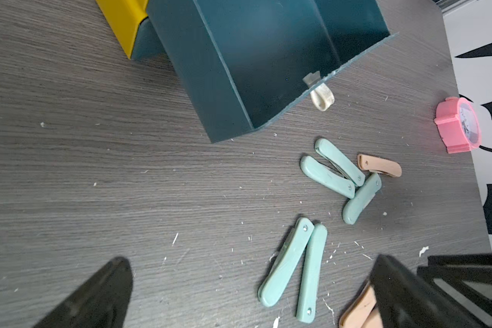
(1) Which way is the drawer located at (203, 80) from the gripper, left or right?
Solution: left
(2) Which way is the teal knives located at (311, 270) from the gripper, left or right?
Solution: right
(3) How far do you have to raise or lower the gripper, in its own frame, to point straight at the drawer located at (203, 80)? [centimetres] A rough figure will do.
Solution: up: 4 centimetres
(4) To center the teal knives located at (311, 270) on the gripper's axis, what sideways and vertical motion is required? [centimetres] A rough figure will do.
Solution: right: 7 centimetres; down: 18 centimetres
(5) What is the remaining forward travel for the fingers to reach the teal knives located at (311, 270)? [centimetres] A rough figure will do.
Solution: roughly 13 centimetres
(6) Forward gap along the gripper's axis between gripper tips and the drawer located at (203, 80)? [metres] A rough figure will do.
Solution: roughly 0.09 metres
